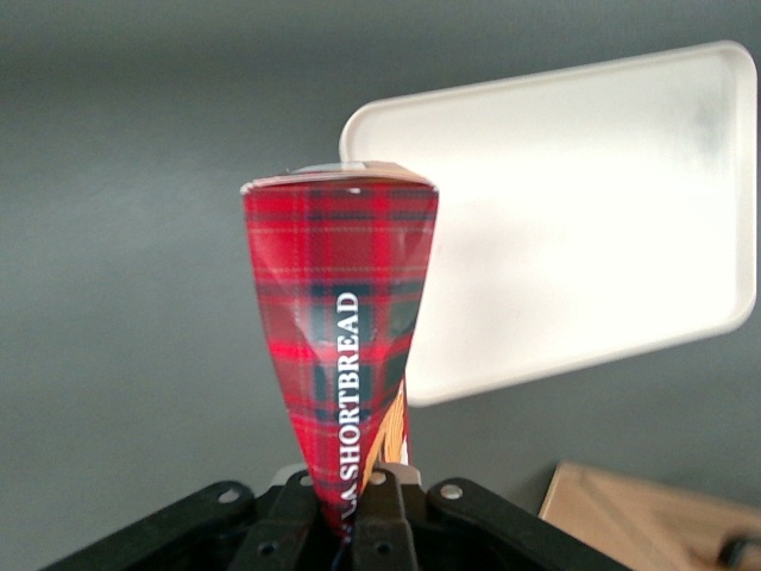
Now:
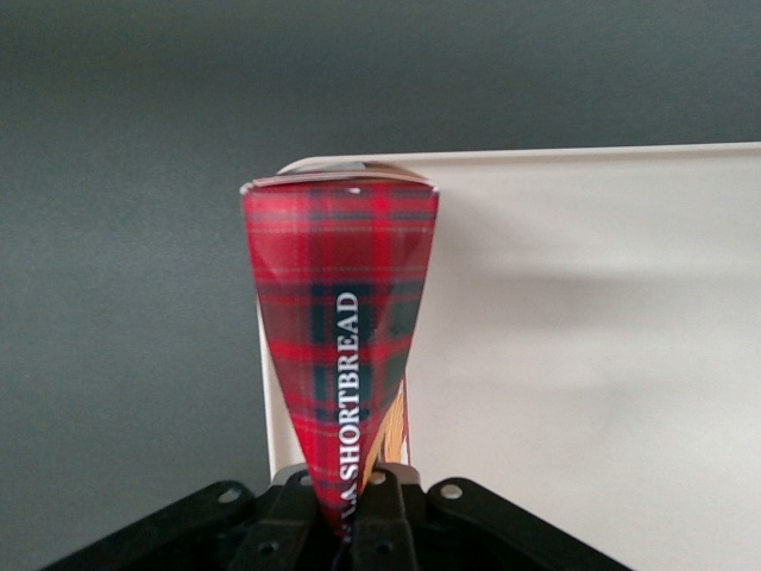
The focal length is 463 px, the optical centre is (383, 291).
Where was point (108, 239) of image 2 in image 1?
[243, 175]
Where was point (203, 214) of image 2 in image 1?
[302, 150]
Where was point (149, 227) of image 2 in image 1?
[268, 163]
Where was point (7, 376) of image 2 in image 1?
[190, 274]
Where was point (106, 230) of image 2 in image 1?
[240, 169]
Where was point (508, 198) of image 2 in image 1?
[486, 114]
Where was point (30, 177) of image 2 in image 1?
[187, 141]
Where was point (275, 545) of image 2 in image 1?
on the gripper
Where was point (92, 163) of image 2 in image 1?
[225, 126]
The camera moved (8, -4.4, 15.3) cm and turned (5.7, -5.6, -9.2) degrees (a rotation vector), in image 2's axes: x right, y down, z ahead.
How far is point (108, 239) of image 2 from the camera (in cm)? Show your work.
Match in image 1: (243, 175)
Lens distortion: small
Corrected for the turn = (243, 175) rotated by (-5.7, 5.6, 9.2) degrees = (309, 208)
Disparity in x = 309 - 108 = 201 px
Pixels from centre = 309 - 383 = -74 px
Depth = (focal length * move right - pixels from centre * move ahead) / disparity = (463 * 8 - (-74) * 15.3) / 201 = (3704 - (-1132.2)) / 201 = 4836.2 / 201 = 24.1 cm
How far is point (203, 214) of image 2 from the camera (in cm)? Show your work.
Match in image 1: (302, 150)
Lens distortion: small
Corrected for the turn = (302, 150) rotated by (-5.7, 5.6, 9.2) degrees = (368, 193)
Disparity in x = 368 - 203 = 165 px
Pixels from centre = 368 - 383 = -15 px
Depth = (focal length * move right - pixels from centre * move ahead) / disparity = (463 * 8 - (-15) * 15.3) / 165 = (3704 - (-229.5)) / 165 = 3933.5 / 165 = 23.8 cm
